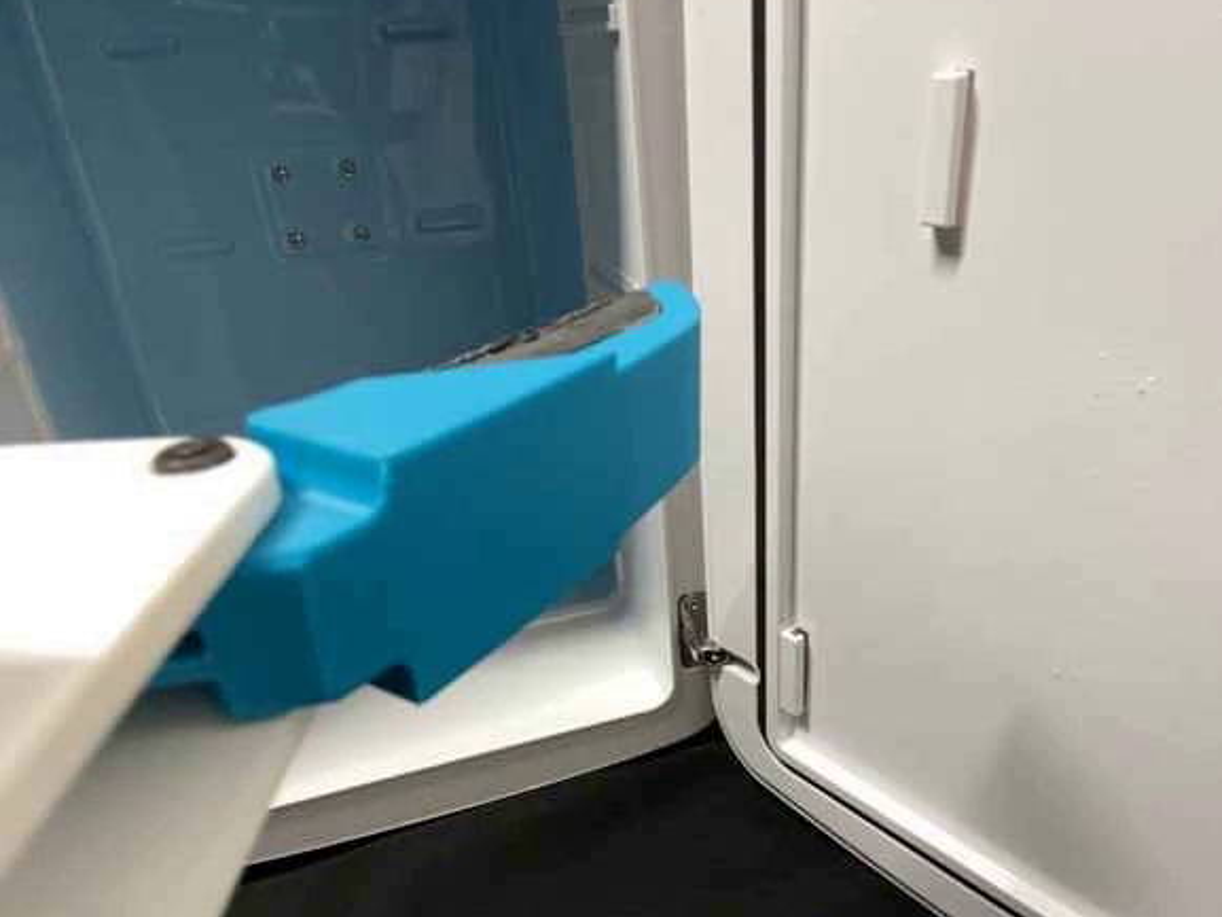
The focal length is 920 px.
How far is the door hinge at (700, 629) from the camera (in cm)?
34.8
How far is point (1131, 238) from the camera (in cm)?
20.2
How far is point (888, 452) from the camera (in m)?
0.268
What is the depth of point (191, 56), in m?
0.402
